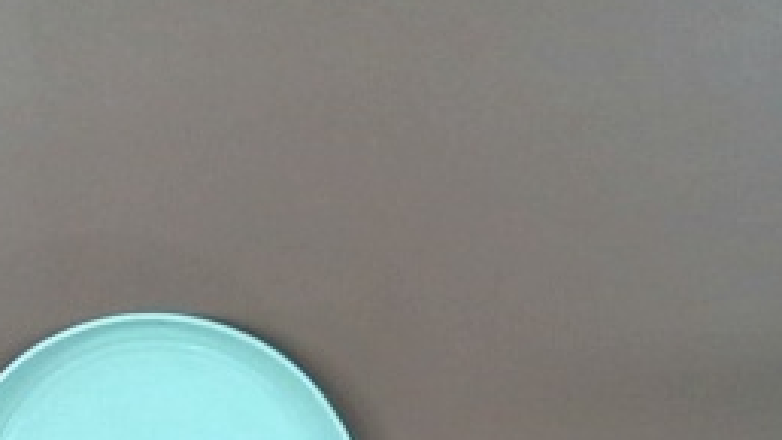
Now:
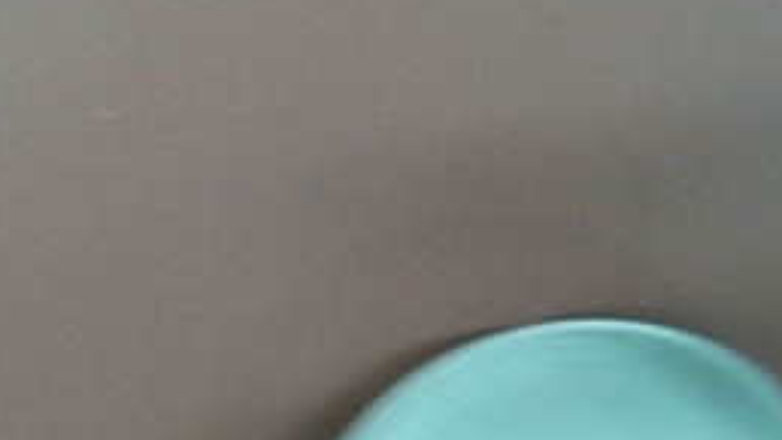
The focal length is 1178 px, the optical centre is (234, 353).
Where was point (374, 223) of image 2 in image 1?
[39, 230]
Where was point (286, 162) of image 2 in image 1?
out of view
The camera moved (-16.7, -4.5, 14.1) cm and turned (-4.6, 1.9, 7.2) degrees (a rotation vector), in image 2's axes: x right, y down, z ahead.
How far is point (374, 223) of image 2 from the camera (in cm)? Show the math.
Match in image 1: (39, 230)
Lens distortion: small
Corrected for the turn = (39, 230) rotated by (4.6, -1.9, -7.2) degrees = (-24, 161)
Disparity in x = -24 − 374 = -398 px
Pixels from centre = -24 − 234 = -258 px
Depth = (focal length × move right − pixels from centre × move ahead) ÷ disparity = (1178 × (-16.7) − (-258) × 14.1) ÷ (-398) = (-19672.6 − (-3637.8)) ÷ (-398) = -16034.8 ÷ (-398) = 40.3 cm
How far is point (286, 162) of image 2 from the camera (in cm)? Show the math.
Match in image 1: out of view, so can't triangulate
Estimated depth ≈ 39.5 cm
